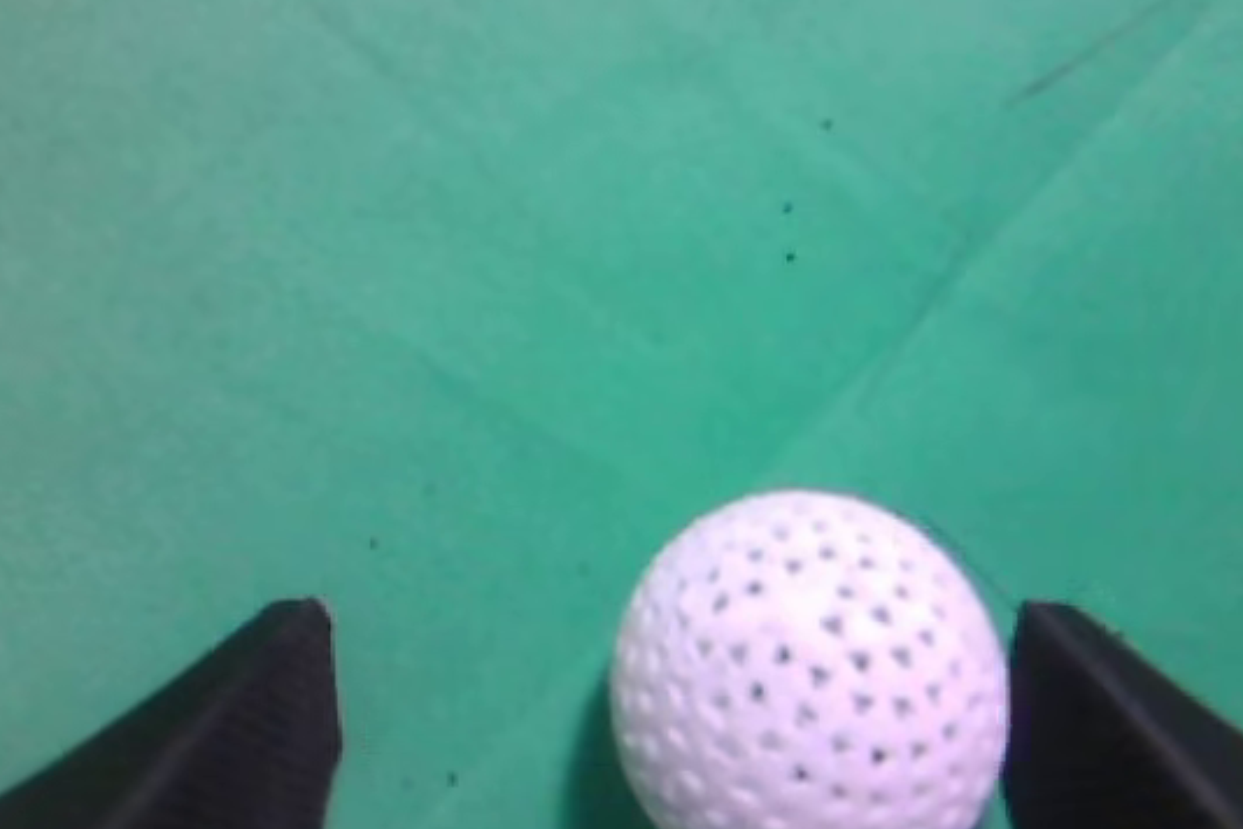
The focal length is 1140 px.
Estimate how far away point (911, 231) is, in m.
0.151
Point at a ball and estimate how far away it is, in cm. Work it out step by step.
Pixel: (813, 697)
Edges: (611, 698), (1006, 698)
Apparent size = 1006 − 611 = 395 px
Real size ≈ 3.7 cm
Depth = focal length × real size ÷ apparent size = 1140 × 3.7 ÷ 395 = 10.7 cm
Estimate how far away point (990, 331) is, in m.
0.151
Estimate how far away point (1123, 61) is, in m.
0.159
